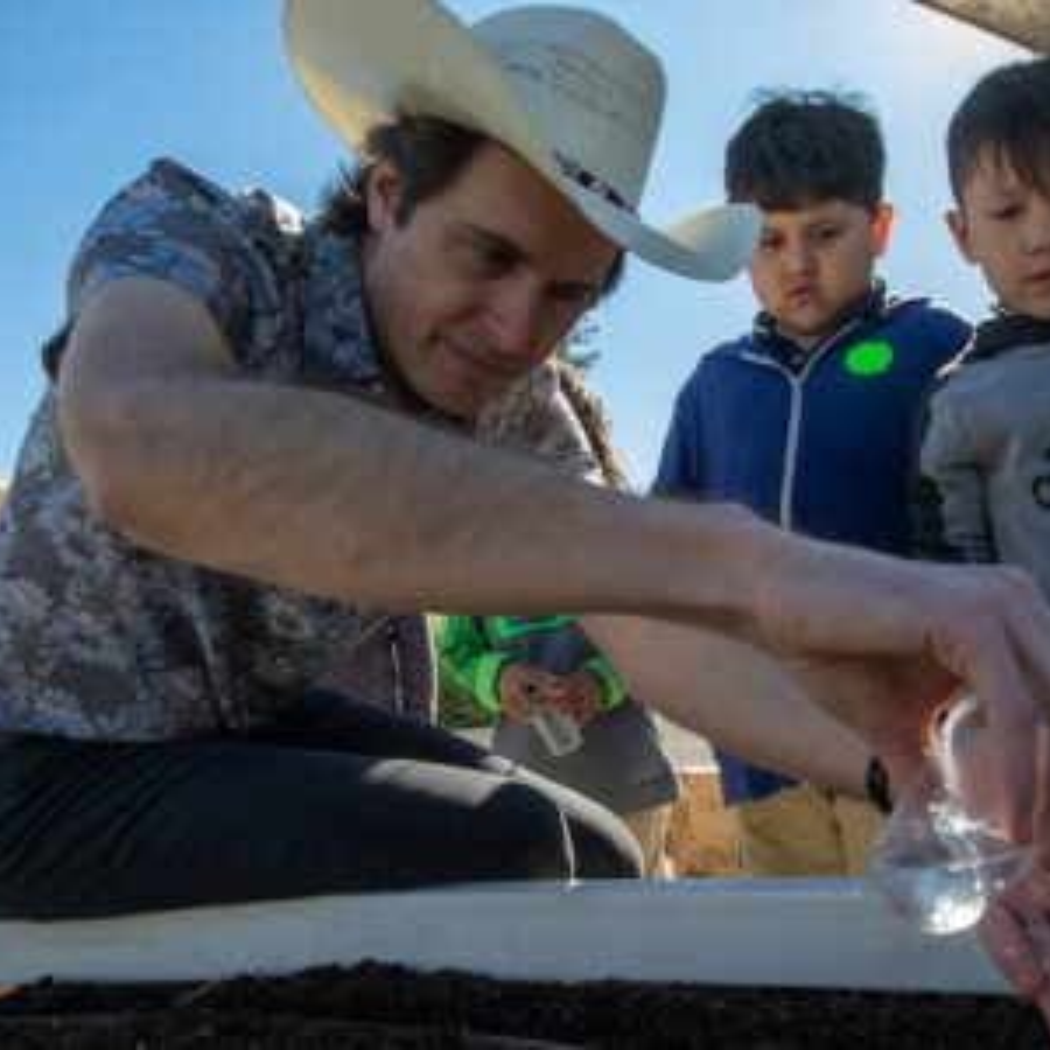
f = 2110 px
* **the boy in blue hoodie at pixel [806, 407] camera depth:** 1.97 metres
